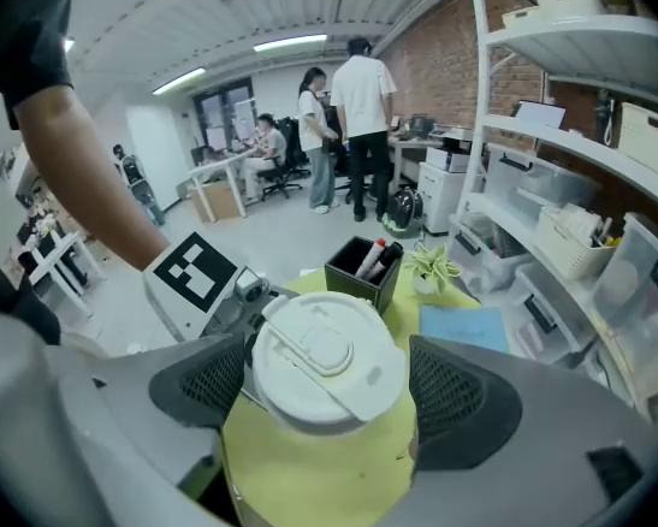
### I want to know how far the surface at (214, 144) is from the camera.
about 206 centimeters

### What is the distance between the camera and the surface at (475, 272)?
about 84 centimeters

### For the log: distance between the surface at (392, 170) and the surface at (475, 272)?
about 149 centimeters

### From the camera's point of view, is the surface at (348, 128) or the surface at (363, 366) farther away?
the surface at (348, 128)

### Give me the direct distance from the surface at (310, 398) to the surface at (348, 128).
about 176 centimeters

